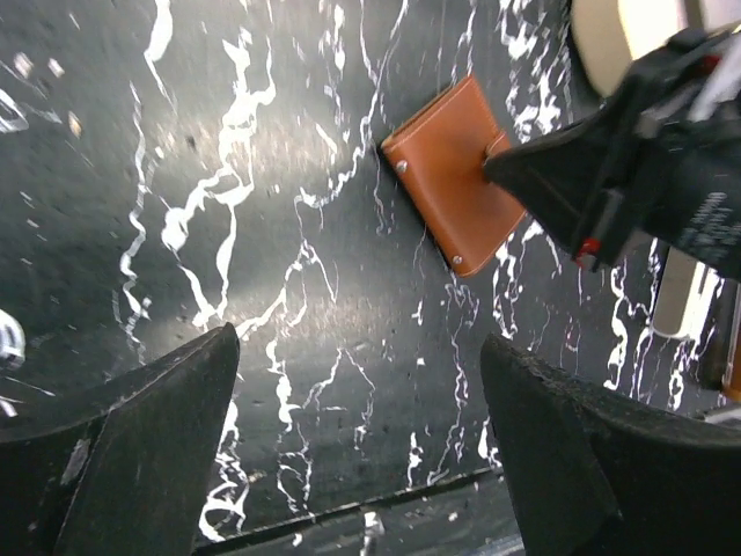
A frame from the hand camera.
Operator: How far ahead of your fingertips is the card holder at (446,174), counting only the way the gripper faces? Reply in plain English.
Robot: 14.8cm ahead.
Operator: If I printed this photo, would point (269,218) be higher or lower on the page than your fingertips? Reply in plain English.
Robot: In the photo, point (269,218) appears higher than the fingertips.
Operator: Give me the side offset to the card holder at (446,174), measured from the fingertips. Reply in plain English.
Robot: 5.2cm right, more or less.
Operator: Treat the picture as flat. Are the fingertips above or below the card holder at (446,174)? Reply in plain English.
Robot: The fingertips appear below the card holder at (446,174) in the picture.
